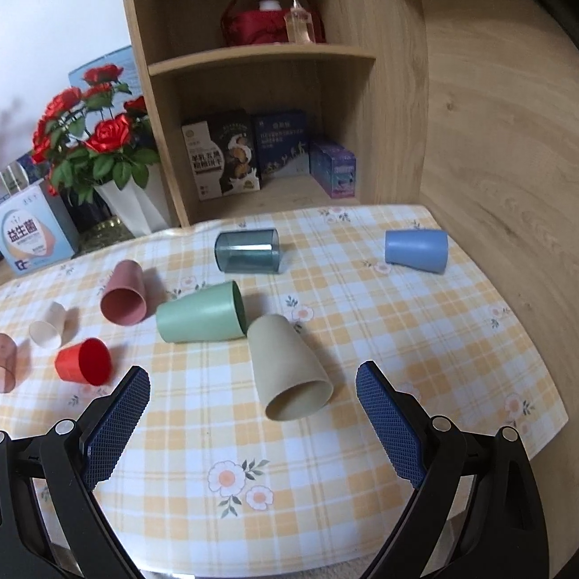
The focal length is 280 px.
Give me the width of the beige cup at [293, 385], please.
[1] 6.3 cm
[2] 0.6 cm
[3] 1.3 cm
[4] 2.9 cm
[1] 6.3 cm
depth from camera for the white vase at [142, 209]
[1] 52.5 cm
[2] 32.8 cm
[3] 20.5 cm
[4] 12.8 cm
[1] 52.5 cm
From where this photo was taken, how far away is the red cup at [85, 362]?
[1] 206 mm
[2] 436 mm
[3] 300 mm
[3] 300 mm
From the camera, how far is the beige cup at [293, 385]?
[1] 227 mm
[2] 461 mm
[1] 227 mm
